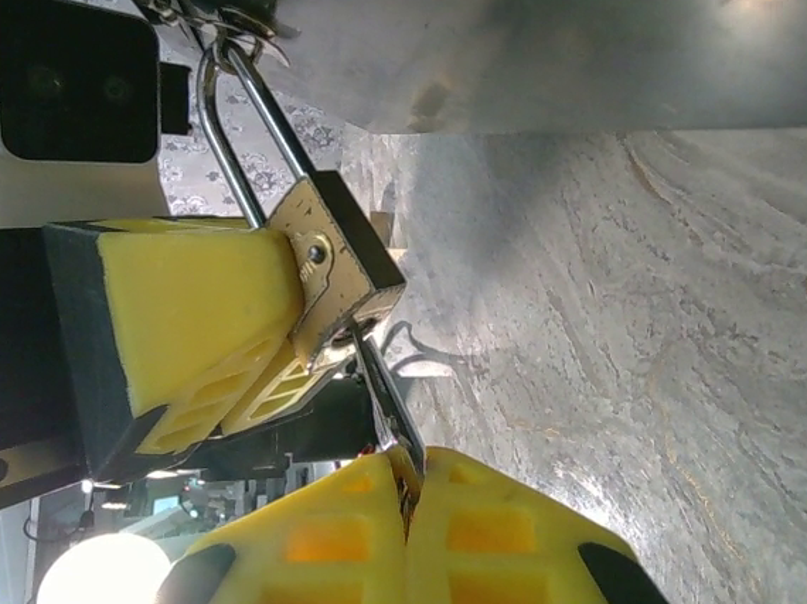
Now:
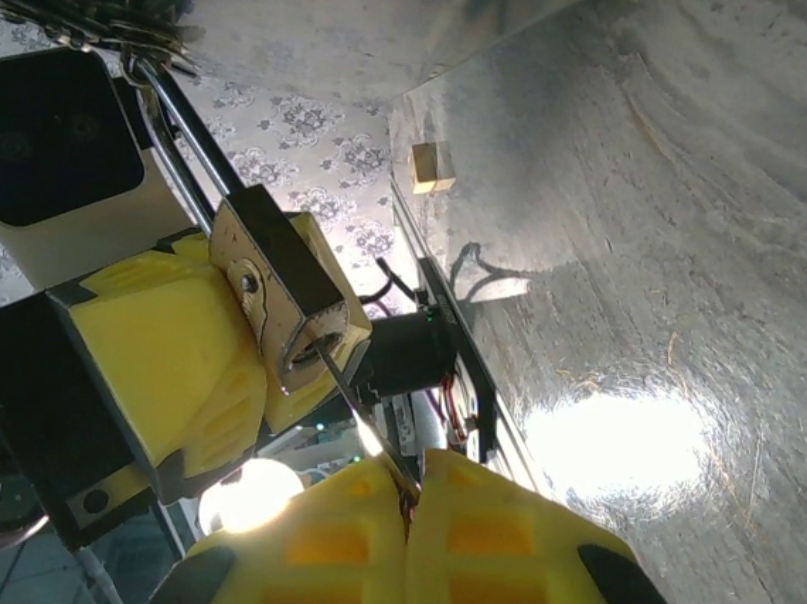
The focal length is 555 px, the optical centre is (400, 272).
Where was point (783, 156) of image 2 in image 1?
[786, 187]
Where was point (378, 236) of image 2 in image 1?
hidden
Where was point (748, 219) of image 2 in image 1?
[747, 245]
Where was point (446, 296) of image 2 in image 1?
[377, 365]
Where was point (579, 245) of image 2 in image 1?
[556, 292]
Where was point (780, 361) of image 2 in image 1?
[773, 372]
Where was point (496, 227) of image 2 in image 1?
[456, 286]
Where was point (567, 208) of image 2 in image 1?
[546, 258]
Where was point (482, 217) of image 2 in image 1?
[440, 278]
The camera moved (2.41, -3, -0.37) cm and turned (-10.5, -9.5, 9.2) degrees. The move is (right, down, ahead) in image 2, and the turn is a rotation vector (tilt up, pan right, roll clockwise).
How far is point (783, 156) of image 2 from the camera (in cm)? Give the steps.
Match in image 1: (786, 187)
Lens distortion: small
Corrected for the turn = (786, 187) rotated by (10.5, 9.5, -9.2) degrees = (941, -27)
Disparity in y = -27 - 156 = -183 px
Pixels from centre = -27 - 272 = -299 px
Depth = (focal length * move down - pixels from centre * move ahead) / disparity = (555 * (-3) - (-299) * (-0.37)) / (-183) = (-1665 - 110.63) / (-183) = -1775.63 / (-183) = 9.7 cm
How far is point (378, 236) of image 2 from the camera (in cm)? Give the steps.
Match in image 1: hidden, so can't triangulate
Depth ≈ 71.2 cm
